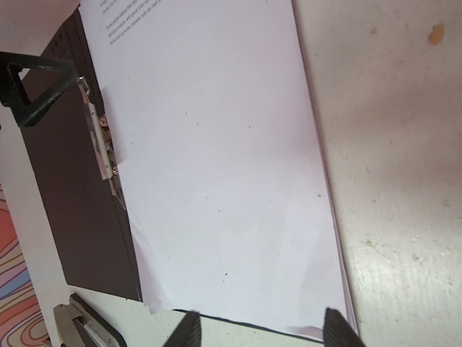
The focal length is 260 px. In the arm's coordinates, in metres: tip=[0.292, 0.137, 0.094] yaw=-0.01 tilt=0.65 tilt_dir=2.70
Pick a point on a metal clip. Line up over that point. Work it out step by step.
Metal clip: pixel (101, 136)
Going straight down, the gripper lands at: (329, 240)
Gap right in the picture ≈ -0.245 m
Gap up in the picture ≈ 0.052 m
Picture right, in the arm's axes = (cos(yaw), sin(yaw)) = (cos(-0.01), sin(-0.01)) = (1.000, -0.010)
Picture up, in the arm's axes = (-sin(yaw), cos(yaw)) = (0.010, 1.000)
Move = gap right · picture right + gap up · picture up = -0.245 · (1.000, -0.010) + 0.052 · (0.010, 1.000) = (-0.244, 0.054) m
Goal = tip + move = (0.292, 0.137) + (-0.244, 0.054) = (0.048, 0.191) m
Distance to move = √((-0.244)² + 0.054²) = 0.250 m
Already lined up (within 0.02 m)? 0.250 ≥ 0.02, so no
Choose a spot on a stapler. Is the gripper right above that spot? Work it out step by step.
Stapler: pixel (91, 335)
Going straight down, the gripper lands at: (329, 240)
Gap right in the picture ≈ -0.340 m
Gap up in the picture ≈ -0.223 m
Picture right, in the arm's axes = (cos(yaw), sin(yaw)) = (cos(-0.01), sin(-0.01)) = (1.000, -0.010)
Picture up, in the arm's axes = (-sin(yaw), cos(yaw)) = (0.010, 1.000)
Move = gap right · picture right + gap up · picture up = -0.340 · (1.000, -0.010) + (-0.223) · (0.010, 1.000) = (-0.342, -0.220) m
Goal = tip + move = (0.292, 0.137) + (-0.342, -0.220) = (-0.050, -0.083) m
Distance to move = √((-0.342)² + (-0.220)²) = 0.407 m
Lined up (within 0.02 m)? 0.407 ≥ 0.02, so no
